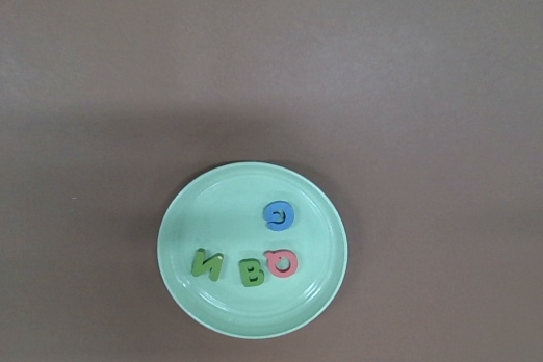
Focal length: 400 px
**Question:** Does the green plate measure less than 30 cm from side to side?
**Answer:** yes

